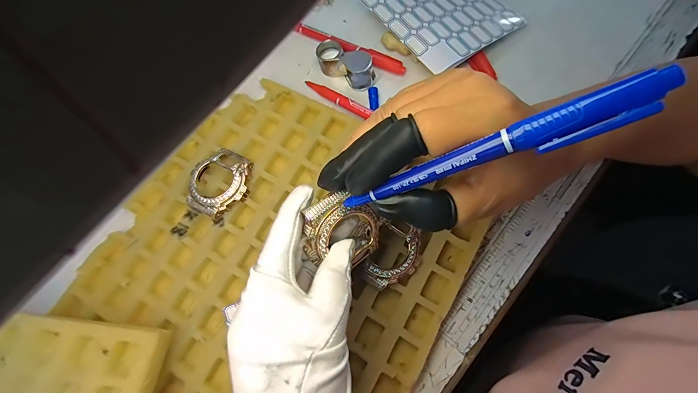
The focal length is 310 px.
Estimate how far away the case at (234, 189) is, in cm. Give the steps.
Edges: (236, 152), (201, 213)
Real size ≈ 5.7 cm
Size in the image = √((236 - 201)² + (213 - 152)²) = 70 px
Distance from the camera = focal length × real size / size in the image = 310 × 5.7 / 70 = 25.2 cm
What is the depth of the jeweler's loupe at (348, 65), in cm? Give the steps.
Edges: (315, 53), (375, 75)
Real size ≈ 5.9 cm
Size in the image = √((375 - 315)² + (75 - 53)²) = 64 px
Distance from the camera = focal length × real size / size in the image = 310 × 5.9 / 64 = 28.6 cm
